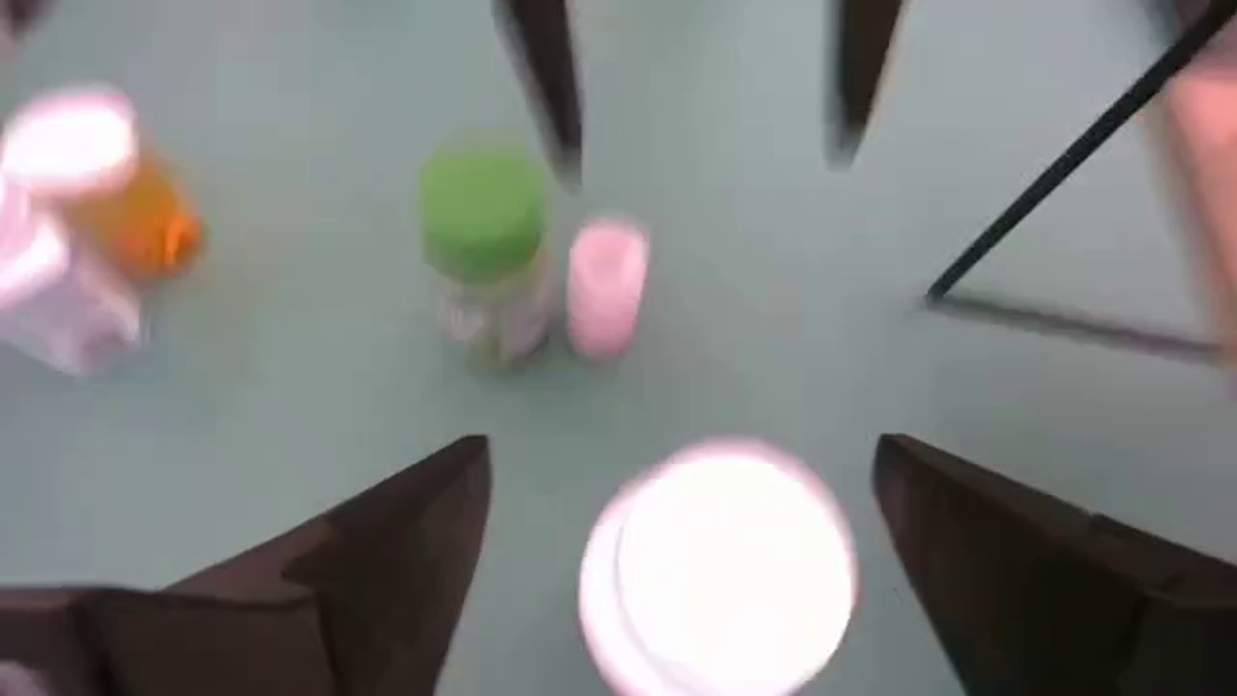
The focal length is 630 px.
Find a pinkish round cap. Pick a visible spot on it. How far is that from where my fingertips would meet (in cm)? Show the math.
Where the fingertips would meet: pixel (682, 458), depth ≈ 10.9 cm
Pinkish round cap: pixel (607, 263), depth ≈ 25.3 cm
Ahead = object depth − fingertip depth = 25.3 − 10.9 = 14.4 cm
Right of the fingertips ≈ -1.6 cm
Down from the fingertips ≈ -5.4 cm
Distance = √(ahead² + right² + down²) = √(14.4² + (-1.6)² + (-5.4)²) = 15.5 cm
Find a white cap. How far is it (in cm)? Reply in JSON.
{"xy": [719, 577], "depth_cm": 13.2}
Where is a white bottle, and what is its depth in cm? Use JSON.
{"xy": [70, 312], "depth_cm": 24.8}
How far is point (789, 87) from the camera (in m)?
0.397
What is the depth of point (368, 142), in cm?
34.8
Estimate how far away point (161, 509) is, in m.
0.251
